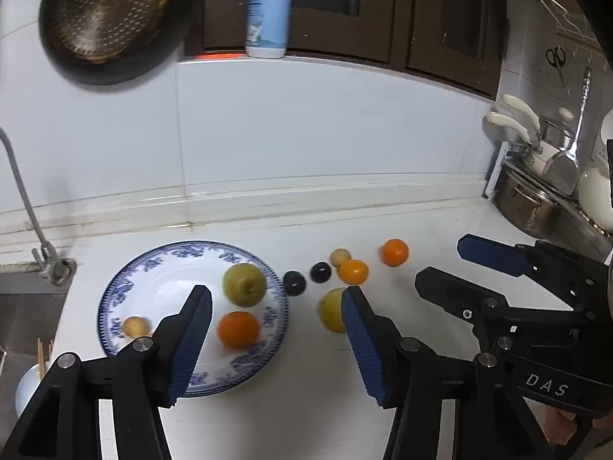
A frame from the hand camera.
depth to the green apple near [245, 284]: 28.5 cm
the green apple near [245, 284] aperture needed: 5.0 cm
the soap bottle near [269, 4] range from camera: 28.9 cm
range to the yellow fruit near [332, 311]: 26.7 cm
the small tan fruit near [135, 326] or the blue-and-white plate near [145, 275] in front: the small tan fruit
